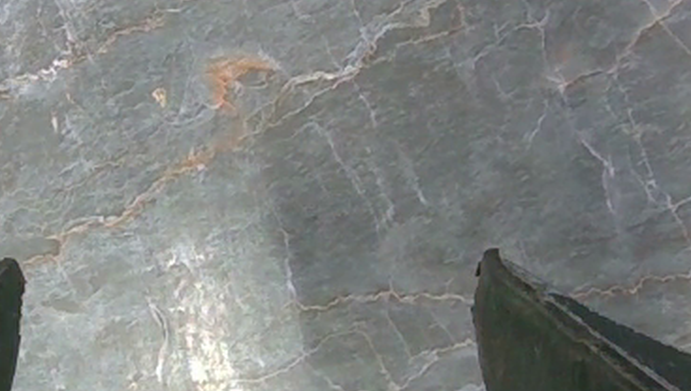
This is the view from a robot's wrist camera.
[request] Between the surface at (610, 279) and the surface at (556, 346), which is nearer the lens?
[reply] the surface at (556, 346)
[request] dist the surface at (174, 132) to the surface at (612, 23), in cm?
[reply] 11.0 centimetres
[request] the depth at the surface at (437, 31), in cm?
[reply] 19.8 centimetres
